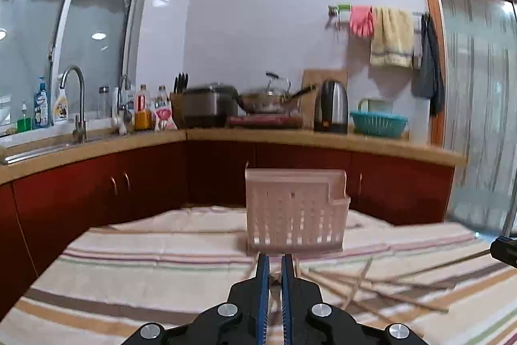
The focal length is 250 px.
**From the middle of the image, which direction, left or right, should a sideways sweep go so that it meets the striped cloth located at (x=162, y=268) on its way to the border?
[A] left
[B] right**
[A] left

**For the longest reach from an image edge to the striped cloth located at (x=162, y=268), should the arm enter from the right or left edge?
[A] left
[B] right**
[B] right

